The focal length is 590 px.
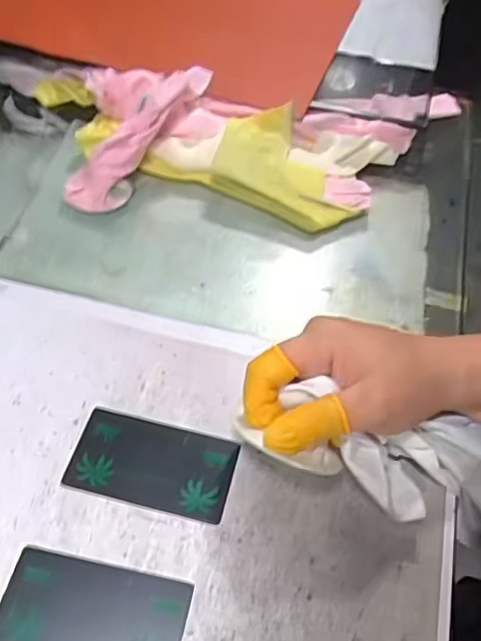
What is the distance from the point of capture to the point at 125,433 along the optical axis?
32.9cm

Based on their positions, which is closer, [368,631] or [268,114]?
[368,631]

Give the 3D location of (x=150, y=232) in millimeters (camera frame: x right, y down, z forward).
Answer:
(-65, -63, 436)

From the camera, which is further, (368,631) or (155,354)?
(155,354)

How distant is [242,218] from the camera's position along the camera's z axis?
1.486 feet

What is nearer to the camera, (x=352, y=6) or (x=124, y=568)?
(x=124, y=568)

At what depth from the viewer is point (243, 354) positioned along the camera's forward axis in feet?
1.206

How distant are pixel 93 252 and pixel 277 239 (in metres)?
0.133

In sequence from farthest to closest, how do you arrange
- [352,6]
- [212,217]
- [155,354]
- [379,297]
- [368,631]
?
[352,6], [212,217], [379,297], [155,354], [368,631]

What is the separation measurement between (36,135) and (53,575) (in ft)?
1.213

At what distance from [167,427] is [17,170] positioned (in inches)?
10.61

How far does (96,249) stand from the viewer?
1.397 ft

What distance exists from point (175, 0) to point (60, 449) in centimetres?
53.3

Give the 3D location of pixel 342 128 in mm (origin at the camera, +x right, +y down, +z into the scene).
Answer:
(82, -153, 487)

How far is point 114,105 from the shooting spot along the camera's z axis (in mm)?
508

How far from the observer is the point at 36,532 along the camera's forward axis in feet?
0.960

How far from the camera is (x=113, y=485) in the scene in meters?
0.309

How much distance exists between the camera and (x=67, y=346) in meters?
0.368

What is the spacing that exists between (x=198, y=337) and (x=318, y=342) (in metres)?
0.108

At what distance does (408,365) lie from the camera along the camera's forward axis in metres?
0.285

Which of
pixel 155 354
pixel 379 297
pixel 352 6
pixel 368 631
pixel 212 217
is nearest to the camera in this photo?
pixel 368 631

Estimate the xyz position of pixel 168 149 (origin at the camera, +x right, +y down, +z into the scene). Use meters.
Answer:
(-0.056, -0.132, 0.471)

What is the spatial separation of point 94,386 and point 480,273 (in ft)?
4.665
